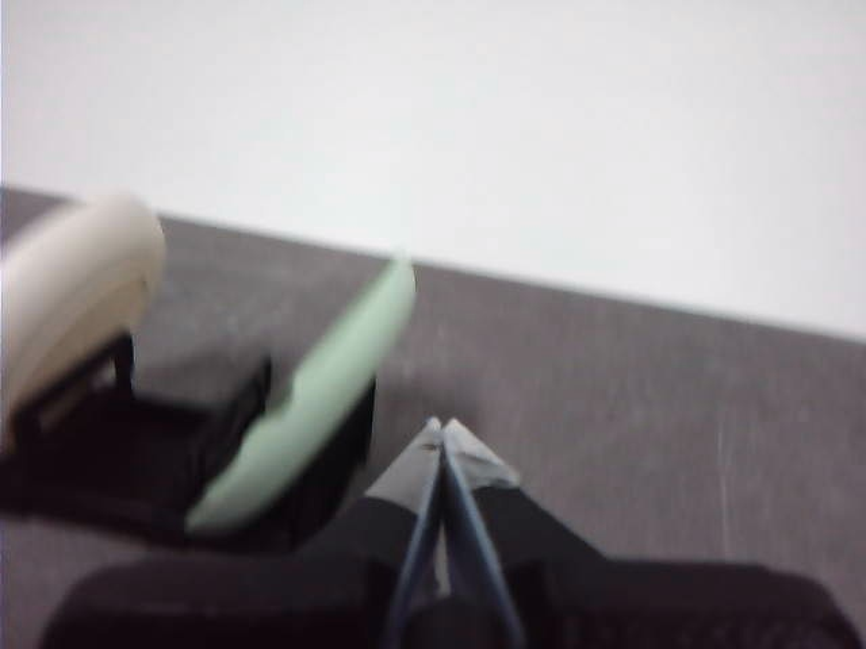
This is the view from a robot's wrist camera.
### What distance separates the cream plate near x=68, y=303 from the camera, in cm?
The depth is 31.7 cm.

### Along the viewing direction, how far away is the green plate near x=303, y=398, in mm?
I'd estimate 266 mm.

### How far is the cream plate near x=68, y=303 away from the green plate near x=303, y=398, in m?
Estimated: 0.148 m.

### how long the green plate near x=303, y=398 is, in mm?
Around 164 mm, longest side.

